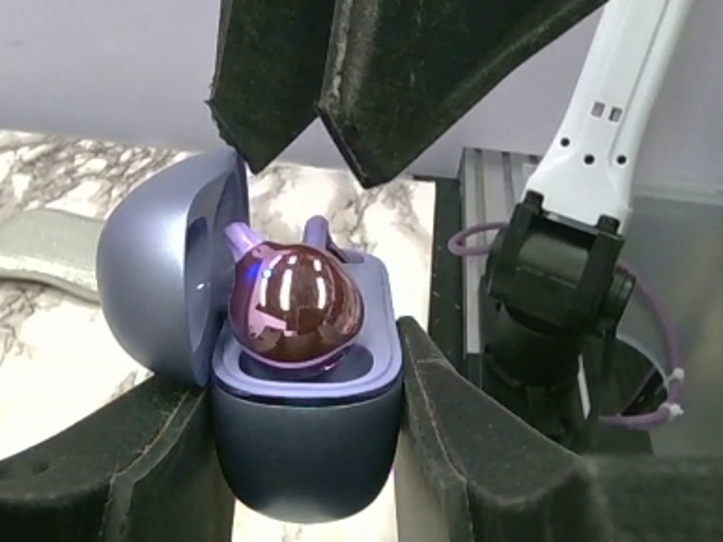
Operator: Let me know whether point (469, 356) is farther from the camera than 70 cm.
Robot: nope
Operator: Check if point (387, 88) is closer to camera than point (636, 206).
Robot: yep
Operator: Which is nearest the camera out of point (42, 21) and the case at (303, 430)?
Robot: the case at (303, 430)
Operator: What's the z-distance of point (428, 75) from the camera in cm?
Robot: ~9.8 cm
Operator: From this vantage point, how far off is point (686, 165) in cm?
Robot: ~75.3 cm
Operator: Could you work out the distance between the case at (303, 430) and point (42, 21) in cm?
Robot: ~75.0 cm
